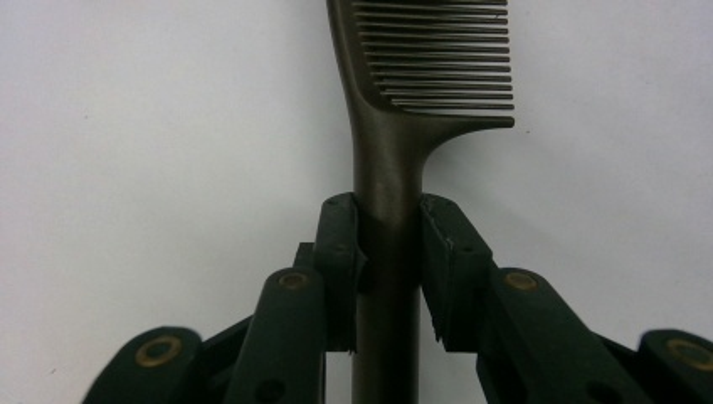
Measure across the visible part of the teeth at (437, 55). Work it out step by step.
Real span ≈ 3.2 cm
Edge pixels: (367, 55), (507, 55)
Span in the image = 507 − 367 = 140 px
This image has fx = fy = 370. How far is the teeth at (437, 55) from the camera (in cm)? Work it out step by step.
Distance = focal length × real span ÷ span in the image = 370 × 3.2 ÷ 140 = 8.5 cm
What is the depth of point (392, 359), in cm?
8.0
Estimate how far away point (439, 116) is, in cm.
7.9
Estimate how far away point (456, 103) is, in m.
0.08
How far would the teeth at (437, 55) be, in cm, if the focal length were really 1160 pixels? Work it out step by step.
Distance = focal length × real span ÷ span in the image = 1160 × 3.2 ÷ 140 = 26.5 cm
